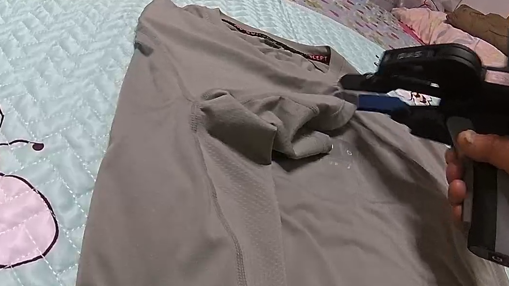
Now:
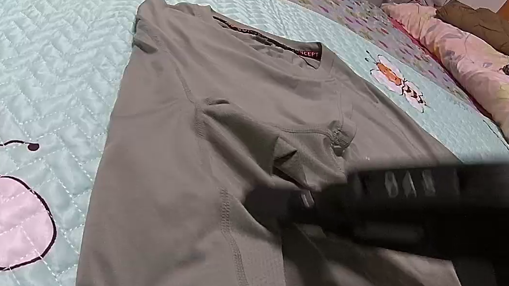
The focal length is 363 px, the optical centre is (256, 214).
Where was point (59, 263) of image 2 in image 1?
[60, 262]
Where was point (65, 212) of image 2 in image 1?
[68, 212]
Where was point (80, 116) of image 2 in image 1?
[86, 116]
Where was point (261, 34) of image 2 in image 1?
[270, 37]
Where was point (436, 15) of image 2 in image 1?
[446, 20]
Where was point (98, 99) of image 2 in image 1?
[104, 101]
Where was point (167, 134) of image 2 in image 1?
[172, 136]
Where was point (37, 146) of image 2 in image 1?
[42, 145]
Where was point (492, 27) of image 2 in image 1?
[502, 32]
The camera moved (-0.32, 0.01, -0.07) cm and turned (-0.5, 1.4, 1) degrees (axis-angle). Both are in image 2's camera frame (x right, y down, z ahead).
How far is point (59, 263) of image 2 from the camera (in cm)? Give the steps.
Same point in image 1: (60, 262)
Lens distortion: too large to triangulate
Depth by eye ≈ 13.5 cm
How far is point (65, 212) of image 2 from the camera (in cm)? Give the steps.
Same point in image 1: (68, 212)
Lens distortion: too large to triangulate
Depth by eye ≈ 15.1 cm
